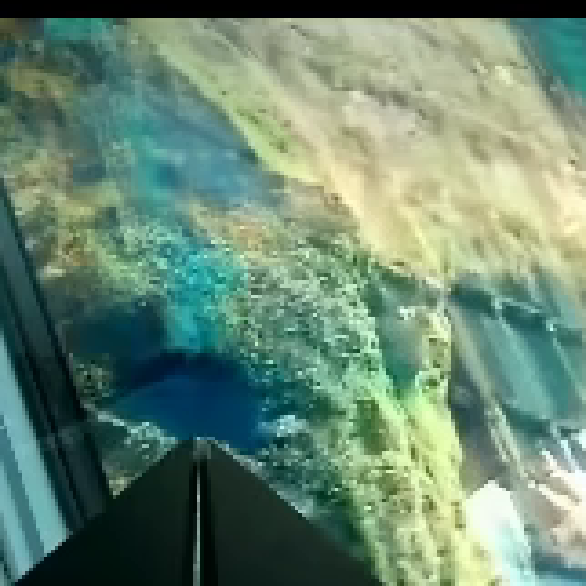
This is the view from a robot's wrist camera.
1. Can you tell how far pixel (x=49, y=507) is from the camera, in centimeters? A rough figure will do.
44 centimeters
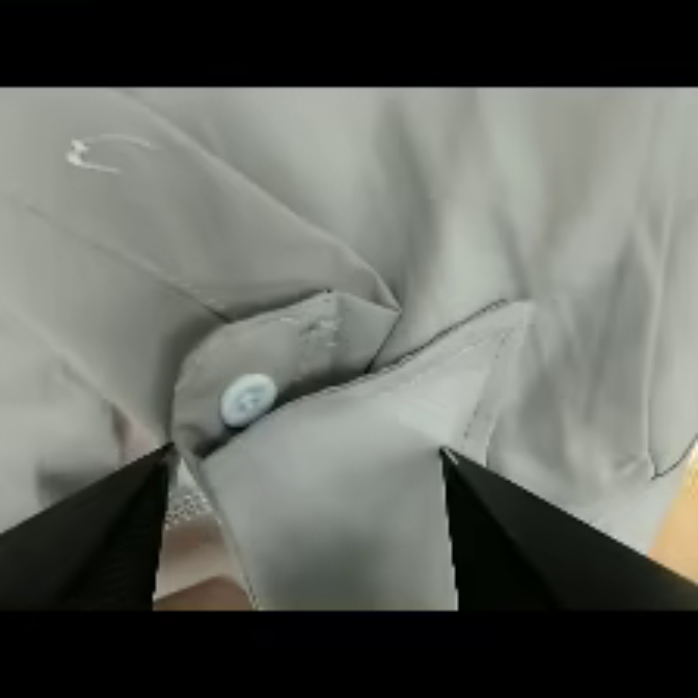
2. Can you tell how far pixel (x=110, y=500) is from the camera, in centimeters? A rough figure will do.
12 centimeters
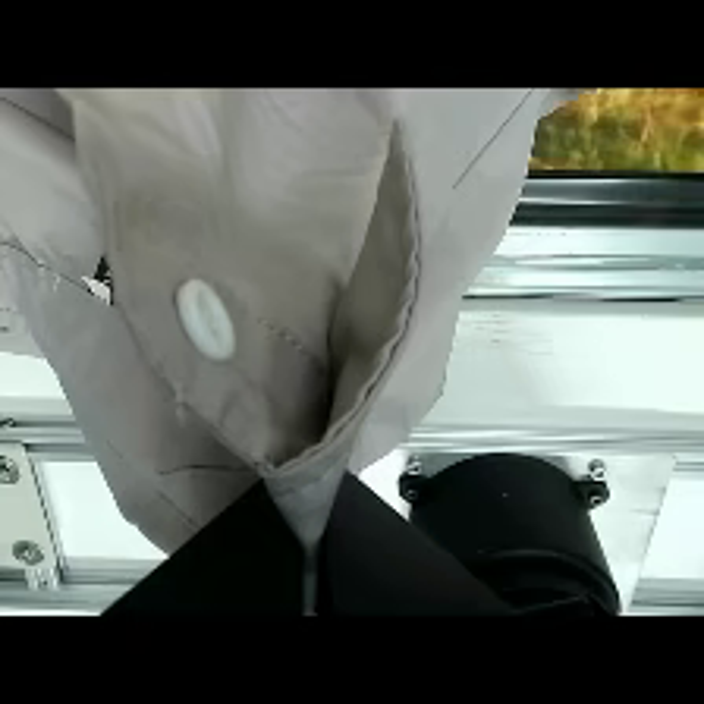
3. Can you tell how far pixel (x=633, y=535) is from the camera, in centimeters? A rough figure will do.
44 centimeters
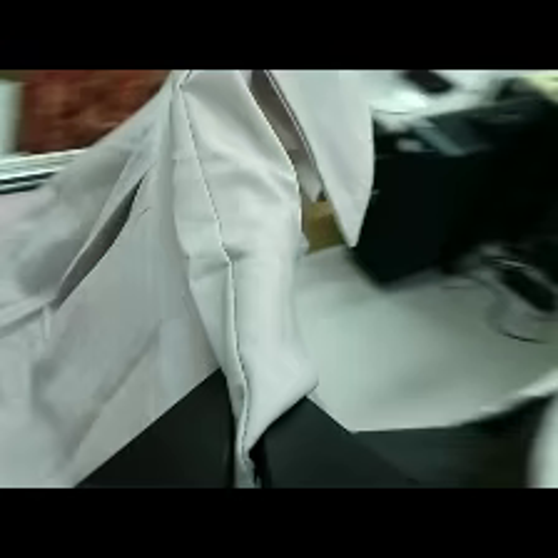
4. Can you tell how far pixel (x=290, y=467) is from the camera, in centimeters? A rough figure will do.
10 centimeters
